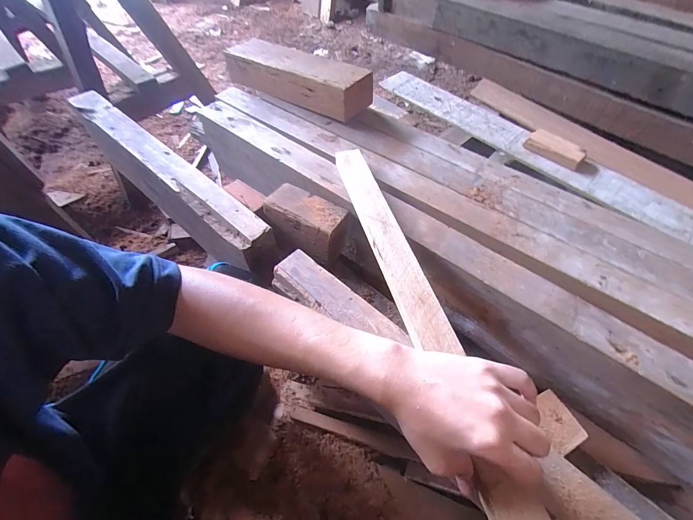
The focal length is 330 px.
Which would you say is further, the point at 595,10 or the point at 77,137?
the point at 77,137

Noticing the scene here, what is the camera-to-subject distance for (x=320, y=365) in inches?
10.60

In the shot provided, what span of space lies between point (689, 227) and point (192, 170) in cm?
93.2

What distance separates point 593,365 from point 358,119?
19.86 inches

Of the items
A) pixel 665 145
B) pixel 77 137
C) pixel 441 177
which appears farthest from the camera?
pixel 77 137

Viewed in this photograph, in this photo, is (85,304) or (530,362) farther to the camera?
(530,362)

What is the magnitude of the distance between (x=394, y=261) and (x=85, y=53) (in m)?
0.998

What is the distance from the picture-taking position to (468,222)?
45.6 cm

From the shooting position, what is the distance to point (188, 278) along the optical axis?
30.5 cm

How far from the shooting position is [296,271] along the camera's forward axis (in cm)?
40.6

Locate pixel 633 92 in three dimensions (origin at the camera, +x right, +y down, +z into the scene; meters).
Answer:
(0.675, -0.394, 0.763)

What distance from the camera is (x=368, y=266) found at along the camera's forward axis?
0.580m

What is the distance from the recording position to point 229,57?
0.658m

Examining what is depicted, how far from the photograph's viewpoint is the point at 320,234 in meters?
0.464

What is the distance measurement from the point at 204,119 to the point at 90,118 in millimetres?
212

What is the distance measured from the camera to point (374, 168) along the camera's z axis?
1.729ft

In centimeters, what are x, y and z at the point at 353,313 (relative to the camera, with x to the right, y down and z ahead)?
(0.8, 6.0, 37.6)

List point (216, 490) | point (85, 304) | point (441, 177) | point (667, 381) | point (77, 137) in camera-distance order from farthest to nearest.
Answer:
1. point (77, 137)
2. point (216, 490)
3. point (441, 177)
4. point (667, 381)
5. point (85, 304)

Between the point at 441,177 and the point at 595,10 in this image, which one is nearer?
the point at 441,177

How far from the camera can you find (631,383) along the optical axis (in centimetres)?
34.8

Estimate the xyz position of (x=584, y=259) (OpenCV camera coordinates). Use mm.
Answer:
(306, -1, 419)

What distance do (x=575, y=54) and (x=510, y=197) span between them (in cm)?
60.8

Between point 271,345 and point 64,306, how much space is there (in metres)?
0.149
